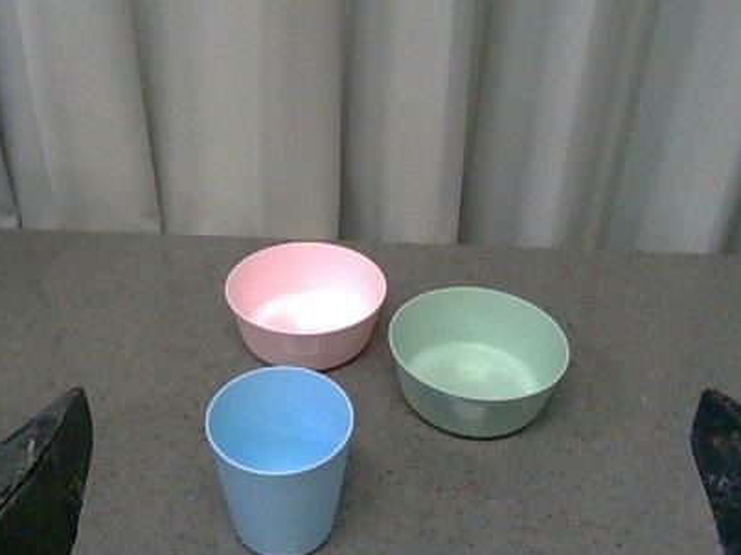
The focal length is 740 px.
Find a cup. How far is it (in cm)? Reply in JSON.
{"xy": [276, 419], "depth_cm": 42.6}
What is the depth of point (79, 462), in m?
0.095
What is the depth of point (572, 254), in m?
0.689
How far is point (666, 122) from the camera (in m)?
0.663
